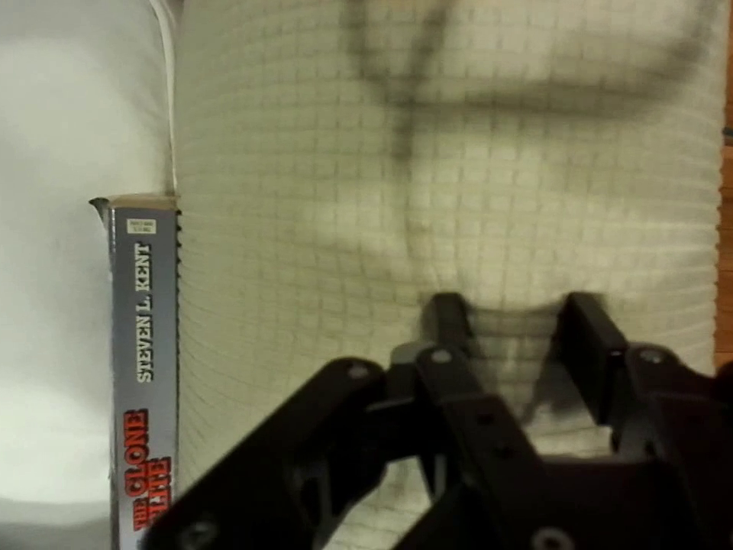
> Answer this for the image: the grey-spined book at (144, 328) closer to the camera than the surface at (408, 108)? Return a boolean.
false
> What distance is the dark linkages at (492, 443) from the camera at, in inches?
I'd estimate 3.5 inches.
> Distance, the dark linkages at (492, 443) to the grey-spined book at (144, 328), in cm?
My estimate is 19.5 centimeters.
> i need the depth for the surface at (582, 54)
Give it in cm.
Roughly 15.7 centimeters.
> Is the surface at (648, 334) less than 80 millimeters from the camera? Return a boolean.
false
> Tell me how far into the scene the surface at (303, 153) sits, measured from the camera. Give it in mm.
The surface at (303, 153) sits about 176 millimeters away.
